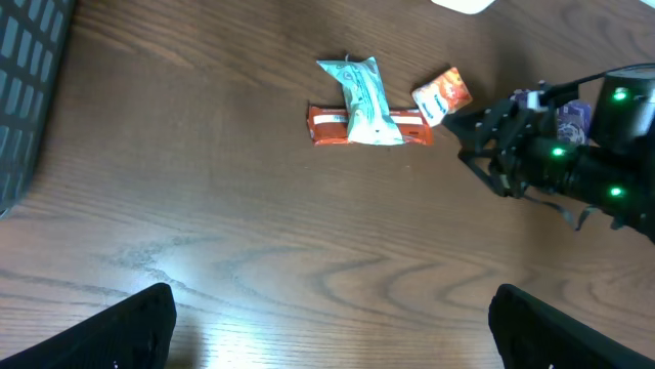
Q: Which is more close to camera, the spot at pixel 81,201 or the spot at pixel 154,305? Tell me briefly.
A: Pretty sure it's the spot at pixel 154,305.
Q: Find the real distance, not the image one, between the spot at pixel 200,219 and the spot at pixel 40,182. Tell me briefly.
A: Roughly 15.5 centimeters.
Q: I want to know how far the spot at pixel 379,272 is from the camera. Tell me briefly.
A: Looks like 44.8 centimeters.
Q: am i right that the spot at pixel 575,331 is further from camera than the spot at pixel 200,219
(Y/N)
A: N
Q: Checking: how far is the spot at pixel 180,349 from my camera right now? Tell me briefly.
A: Roughly 37.1 centimeters.
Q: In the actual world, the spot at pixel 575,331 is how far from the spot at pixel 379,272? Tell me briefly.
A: Somewhere around 39.3 centimeters.
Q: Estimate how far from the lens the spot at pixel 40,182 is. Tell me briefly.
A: It's about 32.8 centimeters away.
